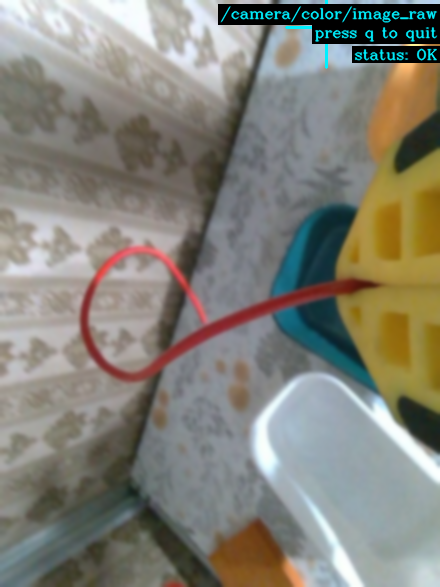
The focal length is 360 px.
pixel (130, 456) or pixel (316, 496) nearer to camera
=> Pixel (316, 496).
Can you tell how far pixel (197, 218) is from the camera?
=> About 57.3 cm.
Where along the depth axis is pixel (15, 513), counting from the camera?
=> About 52.1 cm.
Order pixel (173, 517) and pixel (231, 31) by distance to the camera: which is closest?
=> Pixel (231, 31).
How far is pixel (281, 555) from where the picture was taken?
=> About 49.5 cm.
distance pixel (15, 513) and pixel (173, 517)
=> About 25.3 cm.
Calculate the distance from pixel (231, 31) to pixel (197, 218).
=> About 25.9 cm.
